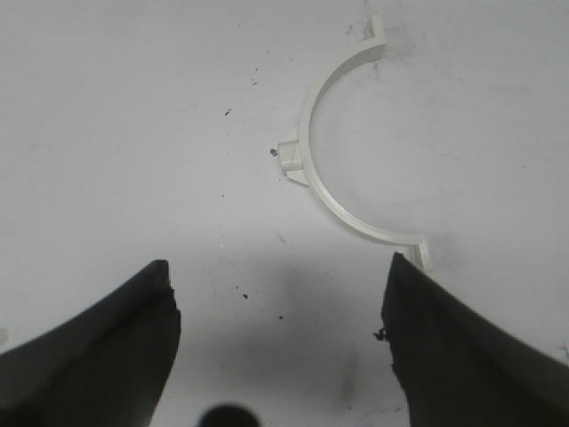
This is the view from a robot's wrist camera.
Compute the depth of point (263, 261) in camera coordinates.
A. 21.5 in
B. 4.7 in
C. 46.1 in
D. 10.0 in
D

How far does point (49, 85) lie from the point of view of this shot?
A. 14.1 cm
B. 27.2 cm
B

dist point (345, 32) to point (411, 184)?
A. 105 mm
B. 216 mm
A

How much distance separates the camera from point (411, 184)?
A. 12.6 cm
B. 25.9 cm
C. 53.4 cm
B

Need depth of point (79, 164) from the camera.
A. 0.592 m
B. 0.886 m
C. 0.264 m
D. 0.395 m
C

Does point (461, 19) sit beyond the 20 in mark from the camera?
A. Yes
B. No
B

